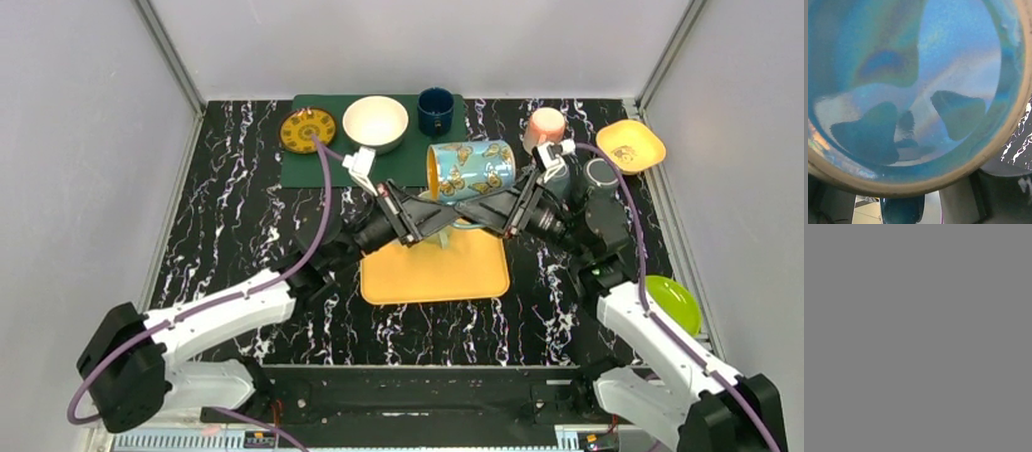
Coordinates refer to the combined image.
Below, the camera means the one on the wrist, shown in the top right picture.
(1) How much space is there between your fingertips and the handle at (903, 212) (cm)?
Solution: 6.4
